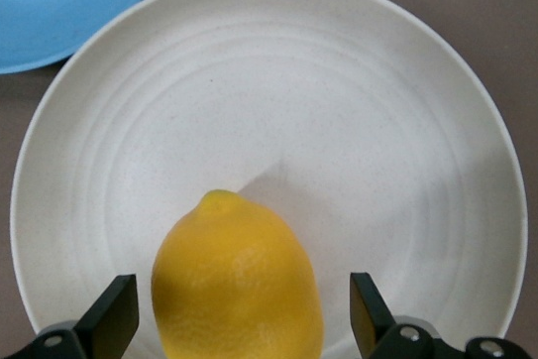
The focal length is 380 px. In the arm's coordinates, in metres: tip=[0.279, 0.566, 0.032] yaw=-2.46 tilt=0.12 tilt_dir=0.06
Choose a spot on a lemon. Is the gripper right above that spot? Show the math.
Lemon: pixel (237, 290)
Spot straight below the gripper: (243, 282)
Gap right in the image ≈ 0.003 m
Gap up in the image ≈ 0.012 m, after correcting for the viewing angle (in raw pixels, the point is below the landing spot)
Image right, in the arm's axes = (cos(yaw), sin(yaw)) = (cos(-2.46), sin(-2.46)) = (-0.777, -0.630)
Image up, in the arm's axes = (-sin(yaw), cos(yaw)) = (0.630, -0.777)
Move = gap right × image right + gap up × image up = 0.003 × (-0.777, -0.630) + 0.012 × (0.630, -0.777) = (0.005, -0.011) m
Target = tip + move = (0.279, 0.566) + (0.005, -0.011) = (0.284, 0.555) m
Length of the move = √(0.005² + (-0.011)²) = 0.012 m
Lined up (within 0.02 m)? 0.012 < 0.02, so yes
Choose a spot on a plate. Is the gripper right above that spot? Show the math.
Plate: pixel (366, 131)
Spot straight below the gripper: (243, 282)
Gap right in the image ≈ 0.054 m
Gap up in the image ≈ 0.064 m
Image right, in the arm's axes = (cos(yaw), sin(yaw)) = (cos(-2.46), sin(-2.46)) = (-0.777, -0.630)
Image up, in the arm's axes = (-sin(yaw), cos(yaw)) = (0.630, -0.777)
Move = gap right × image right + gap up × image up = 0.054 × (-0.777, -0.630) + 0.064 × (0.630, -0.777) = (-0.002, -0.084) m
Target = tip + move = (0.279, 0.566) + (-0.002, -0.084) = (0.277, 0.482) m
Length of the move = √((-0.002)² + (-0.084)²) = 0.084 m
Lined up (within 0.02 m)? 0.084 ≥ 0.02, so no
